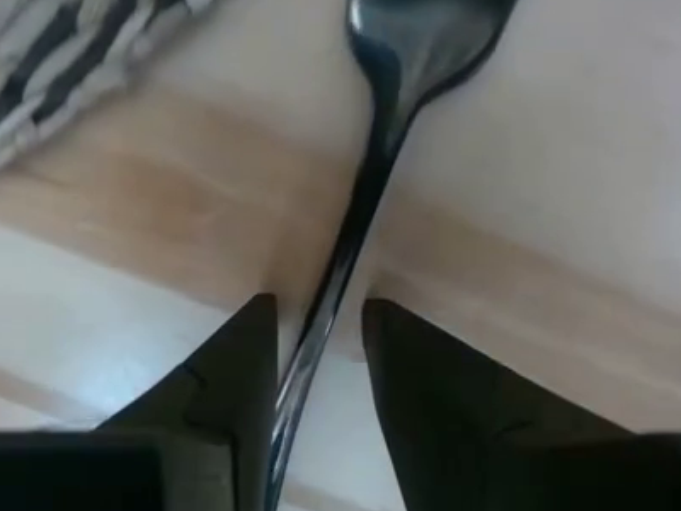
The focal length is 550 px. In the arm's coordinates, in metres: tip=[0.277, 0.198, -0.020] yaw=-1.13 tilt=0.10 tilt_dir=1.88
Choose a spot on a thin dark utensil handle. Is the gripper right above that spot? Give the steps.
Thin dark utensil handle: at (291, 401)
Going straight down, the gripper lands at: (326, 314)
Gap right in the image ≈ -0.007 m
Gap up in the image ≈ -0.021 m
Image right, in the arm's axes = (cos(yaw), sin(yaw)) = (cos(-1.13), sin(-1.13)) = (0.427, -0.904)
Image up, in the arm's axes = (-sin(yaw), cos(yaw)) = (0.904, 0.427)
Move = gap right × image right + gap up × image up = -0.007 × (0.427, -0.904) + (-0.021) × (0.904, 0.427) = (-0.022, -0.003) m
Target = tip + move = (0.277, 0.198) + (-0.022, -0.003) = (0.255, 0.195) m
Length of the move = √((-0.022)² + (-0.003)²) = 0.022 m
Lined up (within 0.02 m)? 0.022 ≥ 0.02, so no
